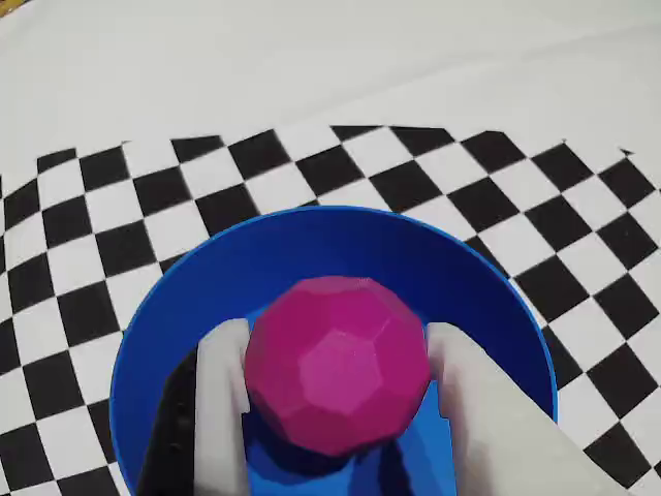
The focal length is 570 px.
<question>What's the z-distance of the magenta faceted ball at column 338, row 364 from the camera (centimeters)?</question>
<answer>It's roughly 10.0 centimeters from the lens.</answer>
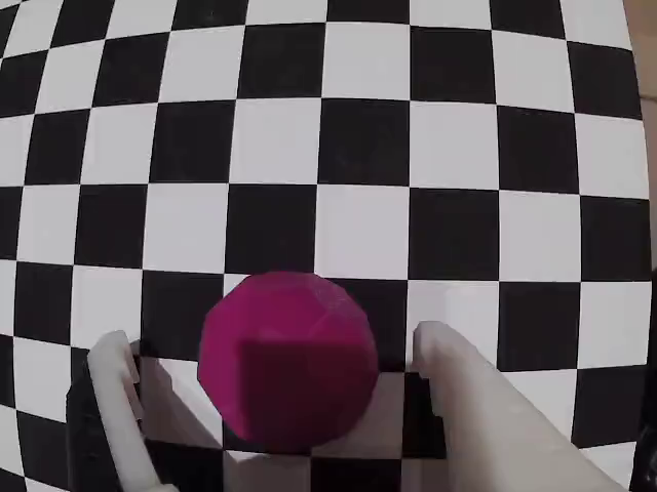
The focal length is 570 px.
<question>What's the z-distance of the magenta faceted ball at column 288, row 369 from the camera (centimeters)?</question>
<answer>It's roughly 9.7 centimeters from the lens.</answer>
